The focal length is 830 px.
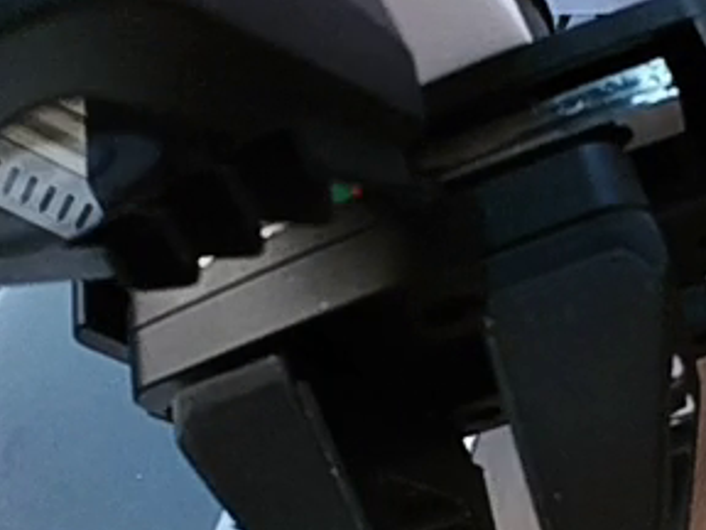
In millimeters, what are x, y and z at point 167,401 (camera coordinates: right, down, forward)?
(-25, 17, 107)

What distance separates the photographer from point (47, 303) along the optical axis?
2.104ft

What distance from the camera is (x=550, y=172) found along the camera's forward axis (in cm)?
9.4

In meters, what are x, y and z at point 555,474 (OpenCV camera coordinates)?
(0.022, 0.023, 0.086)

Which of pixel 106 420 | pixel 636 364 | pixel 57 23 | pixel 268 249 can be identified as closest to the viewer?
pixel 57 23

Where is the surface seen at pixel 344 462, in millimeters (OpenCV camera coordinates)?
(-1, 23, 96)

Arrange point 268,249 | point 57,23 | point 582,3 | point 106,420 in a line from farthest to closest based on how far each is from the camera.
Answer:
point 582,3 → point 106,420 → point 268,249 → point 57,23

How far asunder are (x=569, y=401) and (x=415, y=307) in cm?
2.2

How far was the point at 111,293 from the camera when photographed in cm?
12.1

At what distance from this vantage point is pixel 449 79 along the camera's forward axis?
10.4 centimetres

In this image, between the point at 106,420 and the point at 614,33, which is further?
the point at 106,420

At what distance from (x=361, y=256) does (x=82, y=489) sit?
1.494 feet

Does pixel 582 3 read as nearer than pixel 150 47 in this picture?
No

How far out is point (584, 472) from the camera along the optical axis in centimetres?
8.5

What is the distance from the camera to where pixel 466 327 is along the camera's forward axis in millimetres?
103

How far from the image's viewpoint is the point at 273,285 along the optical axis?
102 millimetres

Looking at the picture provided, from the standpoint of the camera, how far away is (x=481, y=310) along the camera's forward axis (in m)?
0.099

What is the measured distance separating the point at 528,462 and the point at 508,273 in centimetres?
2.1

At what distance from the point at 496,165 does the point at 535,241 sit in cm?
1.4

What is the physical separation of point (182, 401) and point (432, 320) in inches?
1.30

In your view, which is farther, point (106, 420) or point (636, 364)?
point (106, 420)

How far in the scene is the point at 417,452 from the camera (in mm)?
117
